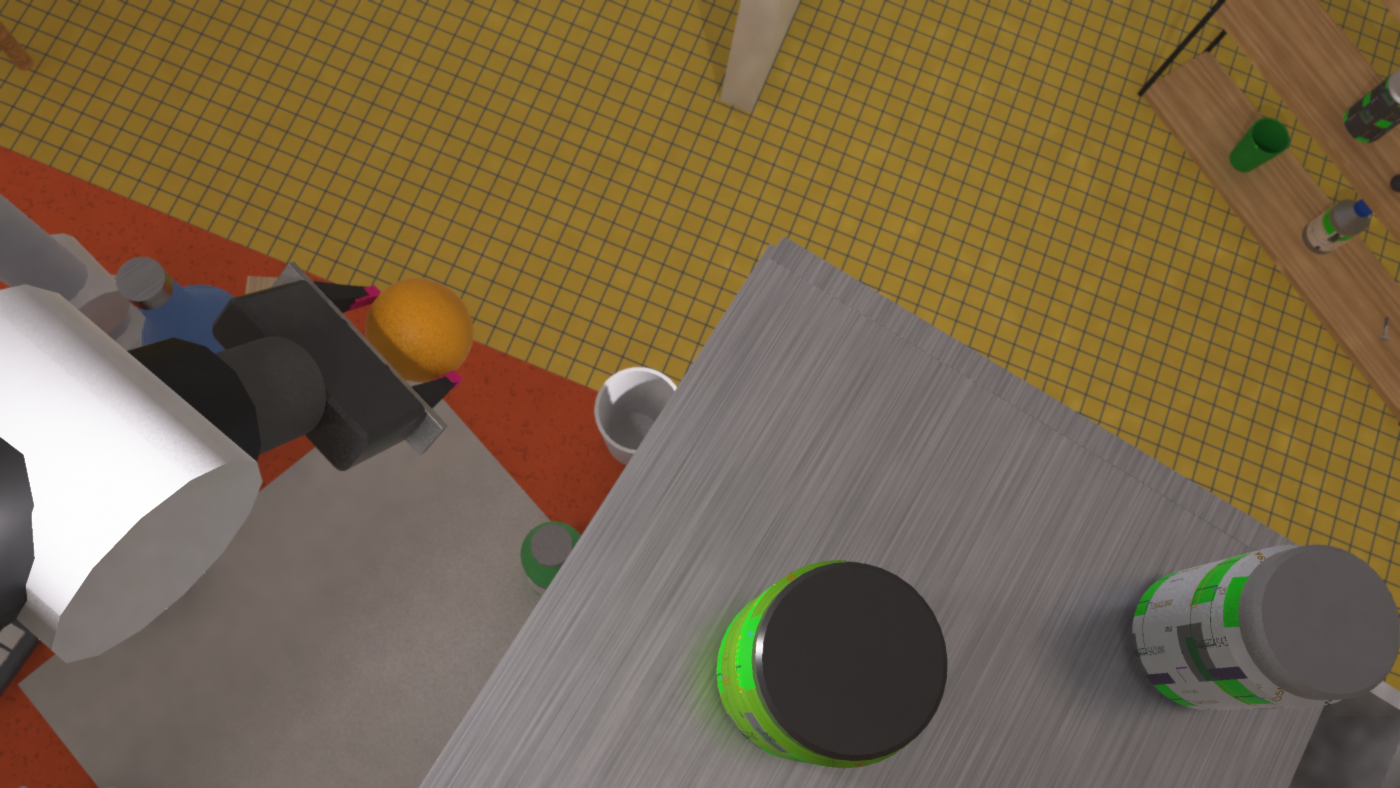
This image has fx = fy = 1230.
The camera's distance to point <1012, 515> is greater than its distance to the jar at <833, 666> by 138 millimeters.
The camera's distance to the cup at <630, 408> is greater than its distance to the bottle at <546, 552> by 185 millimeters.
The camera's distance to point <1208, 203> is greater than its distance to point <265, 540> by 1169 millimeters.
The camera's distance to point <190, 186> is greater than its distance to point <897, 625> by 1620 millimeters.
